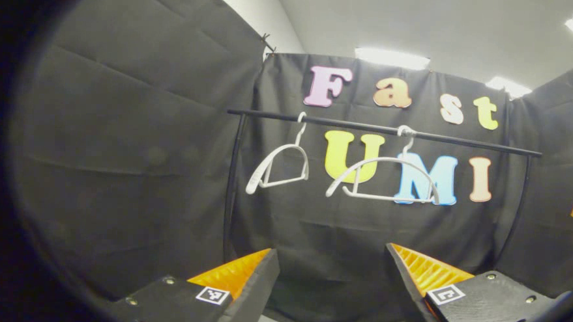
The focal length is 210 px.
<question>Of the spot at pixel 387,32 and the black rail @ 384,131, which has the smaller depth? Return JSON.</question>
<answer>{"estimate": "black rail @ 384,131"}</answer>
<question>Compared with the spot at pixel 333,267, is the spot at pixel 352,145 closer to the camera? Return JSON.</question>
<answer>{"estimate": false}</answer>
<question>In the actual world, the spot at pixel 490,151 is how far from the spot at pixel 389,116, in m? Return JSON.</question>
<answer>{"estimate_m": 0.732}</answer>
